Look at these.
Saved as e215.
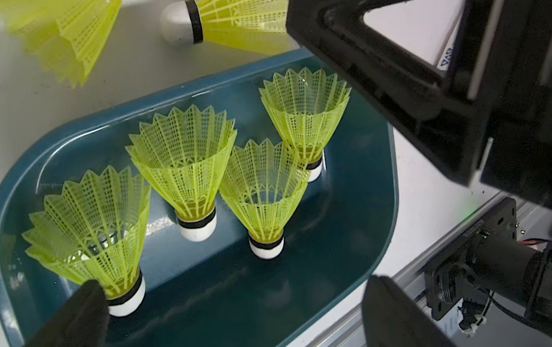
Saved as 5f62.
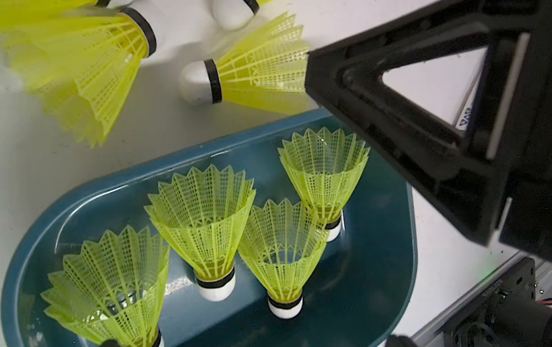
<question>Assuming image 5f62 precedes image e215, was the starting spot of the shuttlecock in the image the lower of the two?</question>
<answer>yes</answer>
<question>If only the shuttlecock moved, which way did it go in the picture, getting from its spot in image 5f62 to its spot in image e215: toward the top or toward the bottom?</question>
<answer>toward the top</answer>
